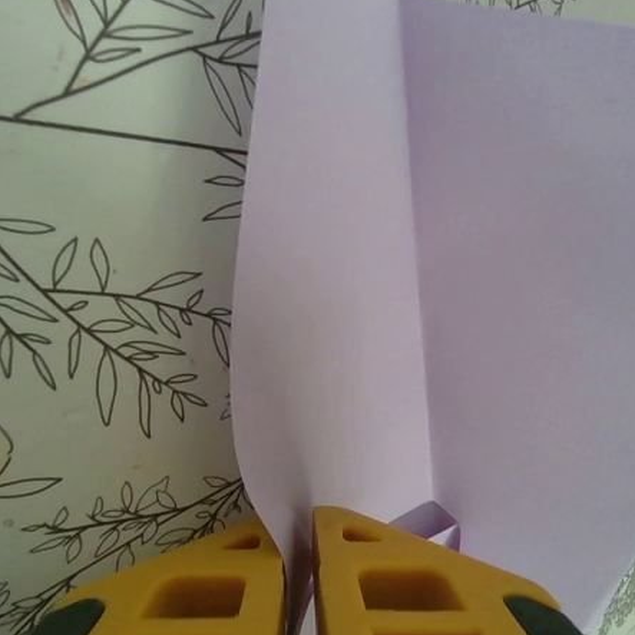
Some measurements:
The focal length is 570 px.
end effector to the paper plane @ 528,270 axial ... 2.5 cm
the paper plane @ 528,270 side-to-side offset ... right 4.0 cm
